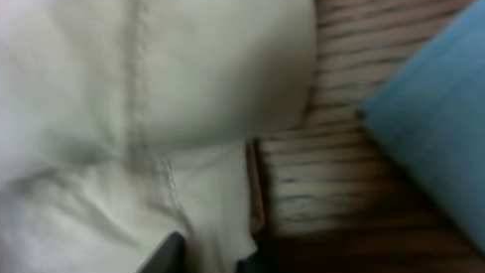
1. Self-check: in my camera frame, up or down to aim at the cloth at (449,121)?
Up.
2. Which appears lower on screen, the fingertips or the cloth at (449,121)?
The fingertips.
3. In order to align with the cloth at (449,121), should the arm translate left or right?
Right.
